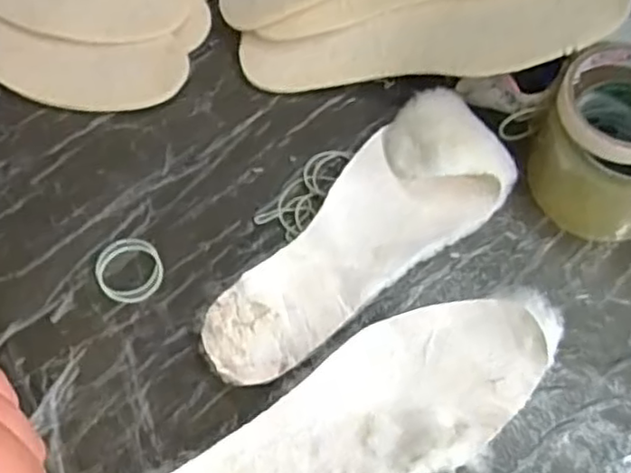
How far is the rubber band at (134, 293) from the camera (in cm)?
46.7
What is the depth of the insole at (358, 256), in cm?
46.1
